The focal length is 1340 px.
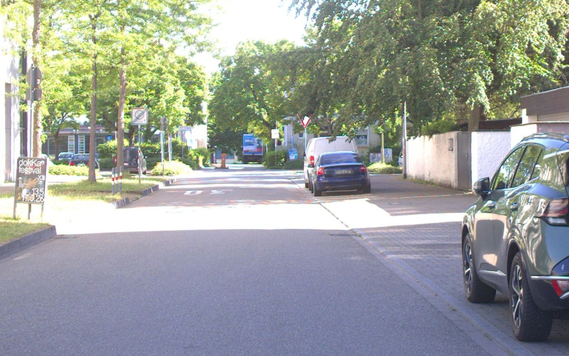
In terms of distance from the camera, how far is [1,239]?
66.4 ft

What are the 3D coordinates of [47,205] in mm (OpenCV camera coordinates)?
(-5346, 613, 30355)

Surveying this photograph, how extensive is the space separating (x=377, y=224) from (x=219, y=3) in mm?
34528

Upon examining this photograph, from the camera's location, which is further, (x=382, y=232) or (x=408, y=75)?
(x=408, y=75)

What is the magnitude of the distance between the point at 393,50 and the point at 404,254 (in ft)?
62.6

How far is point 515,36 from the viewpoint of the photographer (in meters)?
38.6

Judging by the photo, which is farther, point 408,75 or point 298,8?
point 298,8

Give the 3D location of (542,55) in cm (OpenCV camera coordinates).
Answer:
(855, -402, 4438)

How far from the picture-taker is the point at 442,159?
4834 centimetres

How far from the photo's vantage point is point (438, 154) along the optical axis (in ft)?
161

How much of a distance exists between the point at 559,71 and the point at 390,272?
79.7 ft

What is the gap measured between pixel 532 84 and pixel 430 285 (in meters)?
24.6

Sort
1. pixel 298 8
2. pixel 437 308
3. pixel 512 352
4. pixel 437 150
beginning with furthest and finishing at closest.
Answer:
pixel 437 150 > pixel 298 8 > pixel 437 308 > pixel 512 352

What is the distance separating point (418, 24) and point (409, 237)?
59.8 ft

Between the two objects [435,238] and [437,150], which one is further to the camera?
[437,150]

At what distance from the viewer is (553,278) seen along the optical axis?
32.6ft

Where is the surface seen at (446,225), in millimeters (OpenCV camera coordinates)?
(3098, 905, 25712)

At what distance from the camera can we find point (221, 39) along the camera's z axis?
6148cm

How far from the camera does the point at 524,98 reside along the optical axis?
4473cm

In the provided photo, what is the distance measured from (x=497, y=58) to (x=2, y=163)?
22.7m

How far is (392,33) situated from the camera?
38.1 meters

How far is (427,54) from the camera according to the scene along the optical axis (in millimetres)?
38297

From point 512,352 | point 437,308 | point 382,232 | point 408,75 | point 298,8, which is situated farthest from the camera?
point 298,8
